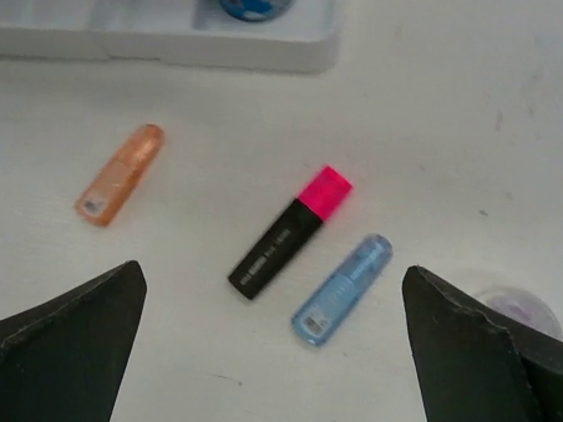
Checking pixel (15,372) against pixel (513,223), the farther from the camera turns out to be pixel (513,223).
The range from the camera to pixel (516,123) is 34cm.
Seen from the camera, pixel (546,362) lies at a depth of 7cm.
Pixel (329,258) is at a depth of 34cm.
The estimated distance from pixel (329,258) to pixel (42,8) is 31cm.
The z-distance from the camera to pixel (42,8) is 41cm.
The camera sees pixel (441,24) at a depth of 37cm.
